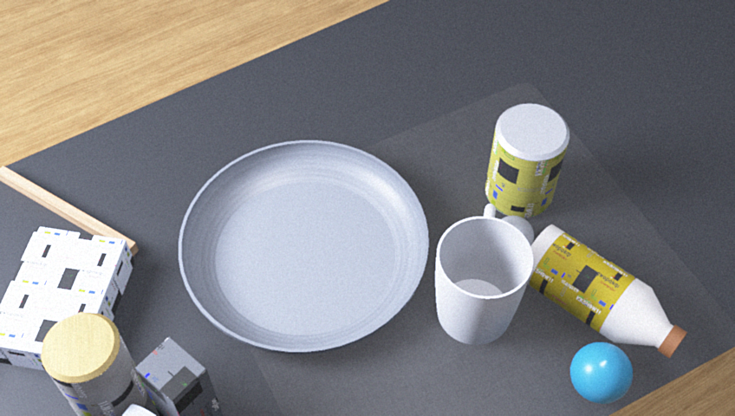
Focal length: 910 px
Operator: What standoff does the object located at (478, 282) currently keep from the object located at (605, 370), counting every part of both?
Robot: 6.8 cm.
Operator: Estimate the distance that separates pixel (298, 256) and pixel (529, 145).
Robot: 26.4 cm.
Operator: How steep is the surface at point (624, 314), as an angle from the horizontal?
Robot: 38 degrees.
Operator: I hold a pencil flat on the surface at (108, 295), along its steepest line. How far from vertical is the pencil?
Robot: 1 degree.
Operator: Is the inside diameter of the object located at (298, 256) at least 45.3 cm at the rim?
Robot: Nope.
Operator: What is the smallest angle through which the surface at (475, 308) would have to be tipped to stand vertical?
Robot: 2 degrees.
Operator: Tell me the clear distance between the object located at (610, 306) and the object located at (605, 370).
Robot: 1.0 cm.
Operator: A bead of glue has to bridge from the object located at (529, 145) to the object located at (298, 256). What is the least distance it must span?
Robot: 8.0 cm.
